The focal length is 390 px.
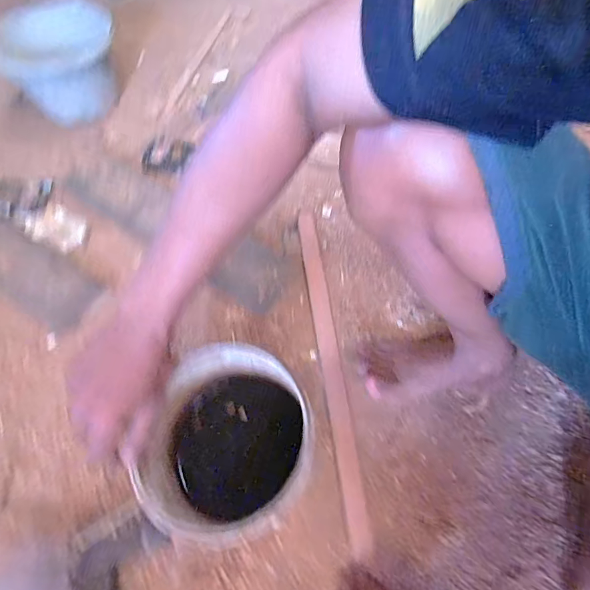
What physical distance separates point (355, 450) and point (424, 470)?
0.098m

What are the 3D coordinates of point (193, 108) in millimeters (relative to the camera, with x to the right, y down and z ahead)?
(-238, -440, 899)

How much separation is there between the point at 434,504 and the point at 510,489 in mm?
109

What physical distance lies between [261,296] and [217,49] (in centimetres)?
77.7

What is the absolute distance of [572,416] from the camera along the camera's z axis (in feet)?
1.917

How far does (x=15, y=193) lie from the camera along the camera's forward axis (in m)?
0.837

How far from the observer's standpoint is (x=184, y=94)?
94.9cm

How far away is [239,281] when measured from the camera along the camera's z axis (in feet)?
2.217

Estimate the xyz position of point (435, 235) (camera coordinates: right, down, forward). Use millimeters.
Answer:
(97, -42, 267)

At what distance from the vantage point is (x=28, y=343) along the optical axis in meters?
0.691

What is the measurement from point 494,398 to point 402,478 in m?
0.188

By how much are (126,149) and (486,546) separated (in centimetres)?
101.9

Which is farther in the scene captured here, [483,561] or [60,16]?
[60,16]

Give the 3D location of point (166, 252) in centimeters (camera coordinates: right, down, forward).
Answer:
(-10.5, -3.6, 32.2)

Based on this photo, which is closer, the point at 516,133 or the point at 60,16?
the point at 516,133

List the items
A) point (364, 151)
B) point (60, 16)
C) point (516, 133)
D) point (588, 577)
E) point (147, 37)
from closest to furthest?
point (516, 133) → point (364, 151) → point (588, 577) → point (60, 16) → point (147, 37)

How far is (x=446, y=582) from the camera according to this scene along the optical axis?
517mm

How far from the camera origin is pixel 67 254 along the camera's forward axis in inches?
29.86

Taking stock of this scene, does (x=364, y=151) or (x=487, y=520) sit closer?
(x=364, y=151)

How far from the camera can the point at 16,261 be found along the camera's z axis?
77.0 centimetres

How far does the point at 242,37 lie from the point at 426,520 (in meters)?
1.188

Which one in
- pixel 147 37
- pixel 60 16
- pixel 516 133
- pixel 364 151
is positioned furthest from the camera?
pixel 147 37

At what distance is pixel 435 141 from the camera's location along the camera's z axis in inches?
8.47
